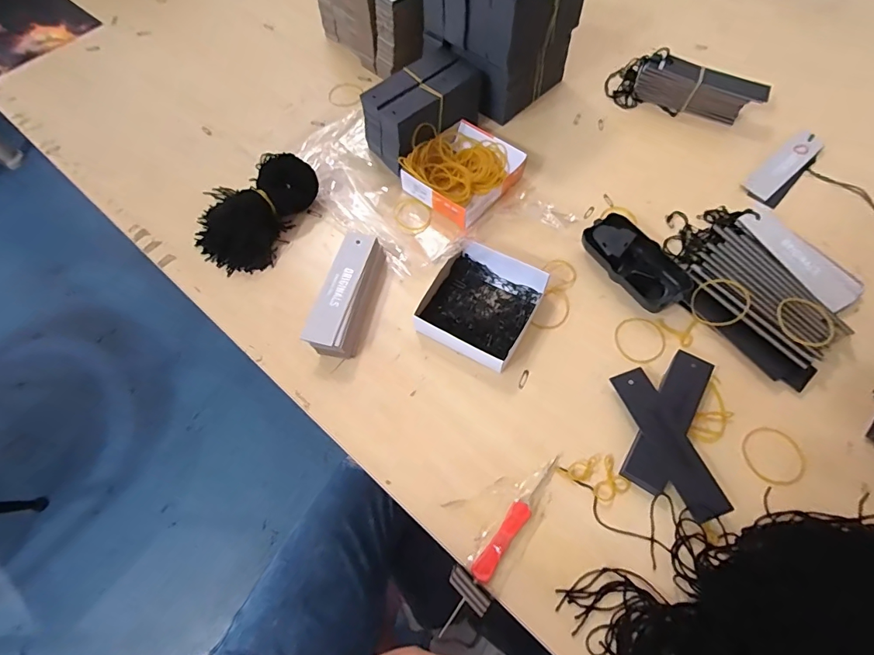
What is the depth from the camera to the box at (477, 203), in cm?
49.1
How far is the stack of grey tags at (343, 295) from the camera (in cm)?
42.4
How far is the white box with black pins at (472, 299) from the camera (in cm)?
42.4
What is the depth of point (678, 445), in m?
0.35
